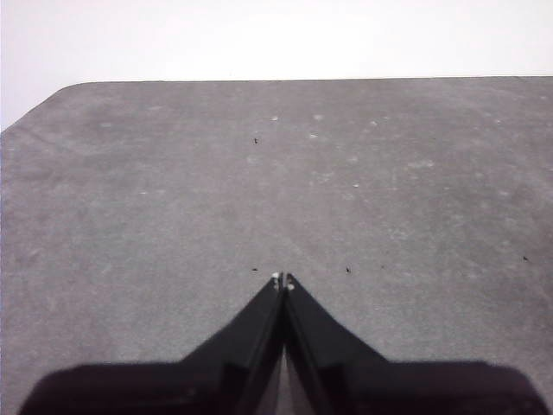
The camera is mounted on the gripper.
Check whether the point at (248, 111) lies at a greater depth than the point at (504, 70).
No

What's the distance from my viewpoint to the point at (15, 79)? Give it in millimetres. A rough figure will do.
Roughly 689 mm

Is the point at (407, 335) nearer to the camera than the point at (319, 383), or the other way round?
The point at (319, 383)

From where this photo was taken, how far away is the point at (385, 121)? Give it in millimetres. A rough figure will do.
Roughly 575 mm

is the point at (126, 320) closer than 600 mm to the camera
Yes

